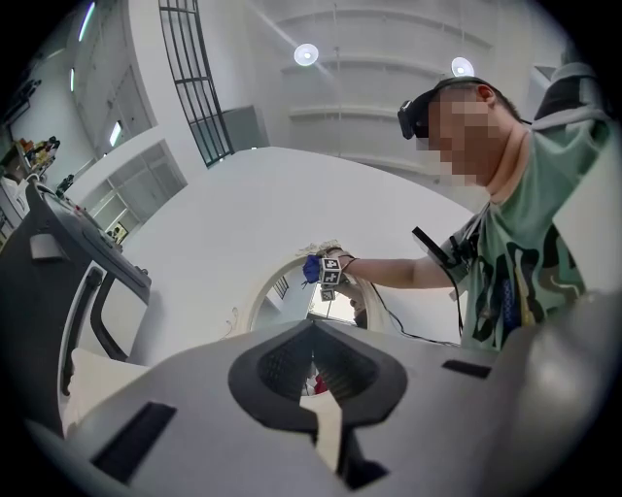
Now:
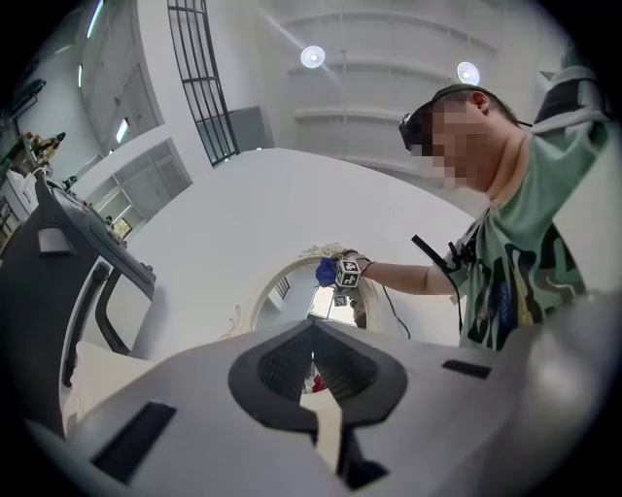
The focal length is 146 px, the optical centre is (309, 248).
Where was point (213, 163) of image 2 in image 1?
[207, 164]
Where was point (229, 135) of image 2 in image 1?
[223, 135]
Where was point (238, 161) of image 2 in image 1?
[233, 161]
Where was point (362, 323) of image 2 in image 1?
[362, 323]
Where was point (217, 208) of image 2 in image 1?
[212, 208]
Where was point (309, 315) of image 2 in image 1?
[309, 315]
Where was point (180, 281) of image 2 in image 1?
[176, 285]
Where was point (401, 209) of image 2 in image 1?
[399, 204]
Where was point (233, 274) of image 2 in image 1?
[230, 275]
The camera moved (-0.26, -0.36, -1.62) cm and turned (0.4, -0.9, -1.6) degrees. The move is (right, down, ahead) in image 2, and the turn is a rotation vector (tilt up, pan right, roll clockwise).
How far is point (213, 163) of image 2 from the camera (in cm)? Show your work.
In image 1: (207, 164)
Lens distortion: too large to triangulate
Depth by eye ≈ 217.2 cm
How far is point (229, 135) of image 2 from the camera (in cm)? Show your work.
In image 1: (223, 135)
Lens distortion: too large to triangulate
Depth by eye ≈ 231.4 cm
